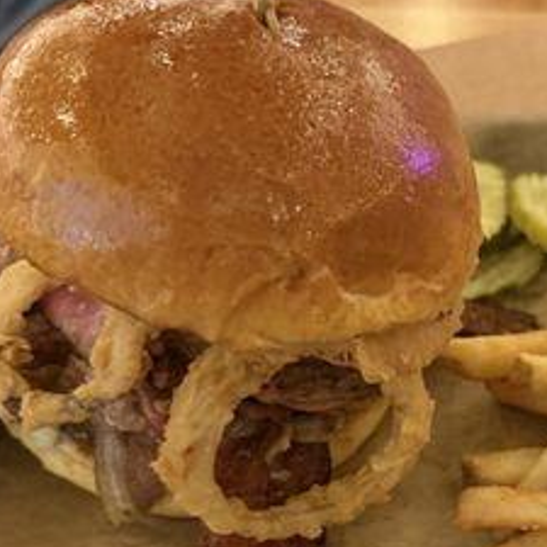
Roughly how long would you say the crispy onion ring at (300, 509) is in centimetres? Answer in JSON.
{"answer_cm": 5.7}

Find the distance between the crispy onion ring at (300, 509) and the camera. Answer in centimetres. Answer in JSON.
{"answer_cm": 39.0}

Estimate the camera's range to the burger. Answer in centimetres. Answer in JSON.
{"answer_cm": 34.5}

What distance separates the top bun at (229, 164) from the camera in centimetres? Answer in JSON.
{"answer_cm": 34.2}

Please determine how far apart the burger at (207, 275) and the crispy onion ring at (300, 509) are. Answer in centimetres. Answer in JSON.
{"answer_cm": 7.0}

